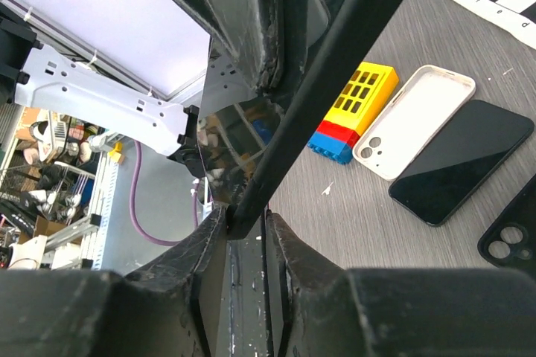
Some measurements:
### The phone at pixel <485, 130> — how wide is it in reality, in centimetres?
roughly 7.2 cm

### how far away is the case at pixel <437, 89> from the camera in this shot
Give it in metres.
The camera is 0.398 m from the case at pixel <437, 89>.

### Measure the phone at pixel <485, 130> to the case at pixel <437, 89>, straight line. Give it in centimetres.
I get 8.1 cm.

